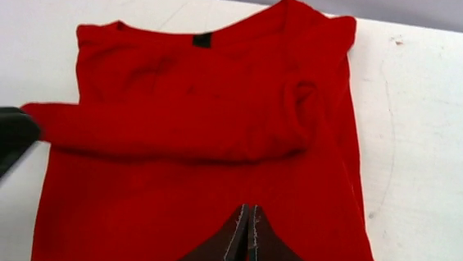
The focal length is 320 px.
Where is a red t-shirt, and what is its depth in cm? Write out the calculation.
Location: (206, 116)
Endpoints: (50, 150), (355, 130)
Size in the image = √((355 - 50)² + (150 - 130)²) = 306 px
True size ≈ 24.1 cm
Depth = focal length · true size / size in the image = 320 · 24.1 / 306 = 25.2 cm
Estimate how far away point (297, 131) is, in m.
0.228
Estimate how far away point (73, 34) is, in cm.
30.7
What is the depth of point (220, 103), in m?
0.258
